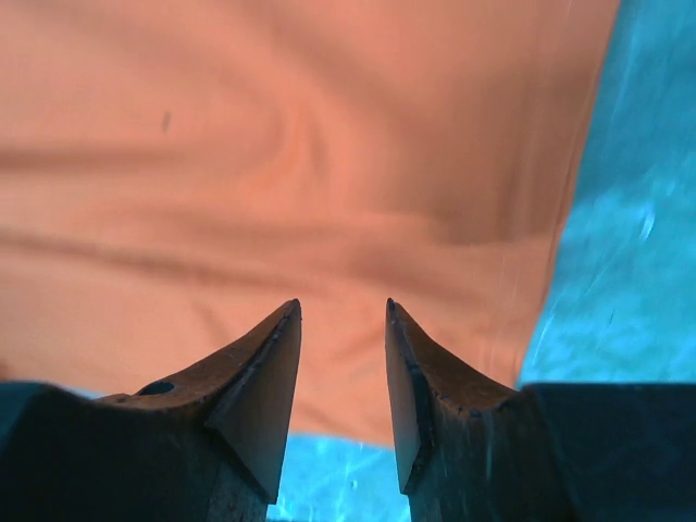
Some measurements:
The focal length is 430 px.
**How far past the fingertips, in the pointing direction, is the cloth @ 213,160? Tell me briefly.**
About 69 millimetres, forward only.

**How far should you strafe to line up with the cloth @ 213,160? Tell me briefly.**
From here, 57 millimetres left.

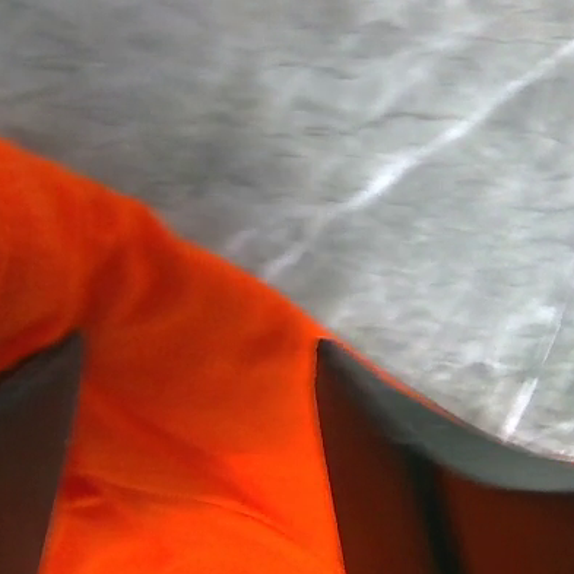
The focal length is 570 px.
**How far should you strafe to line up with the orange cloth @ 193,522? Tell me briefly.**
From here, 2 millimetres left.

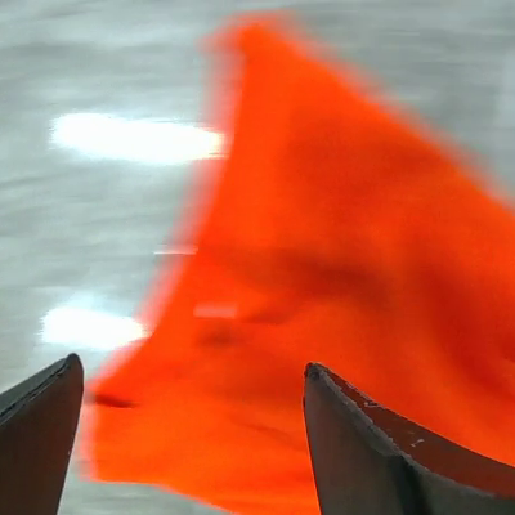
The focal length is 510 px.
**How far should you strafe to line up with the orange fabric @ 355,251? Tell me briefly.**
From here, 70 millimetres right.

